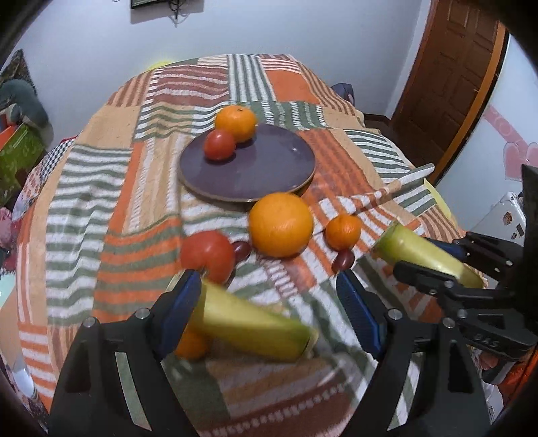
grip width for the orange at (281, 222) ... 5.9 cm.
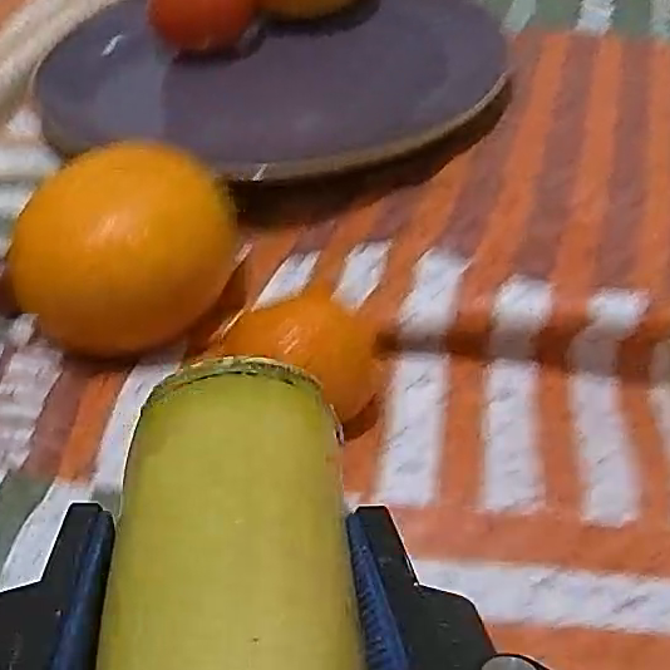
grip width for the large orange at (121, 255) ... 6.1 cm.
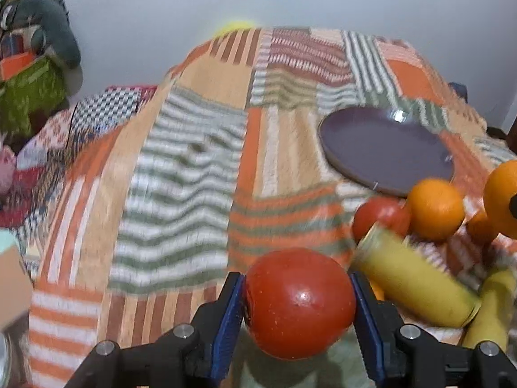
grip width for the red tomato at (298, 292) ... 4.0 cm.
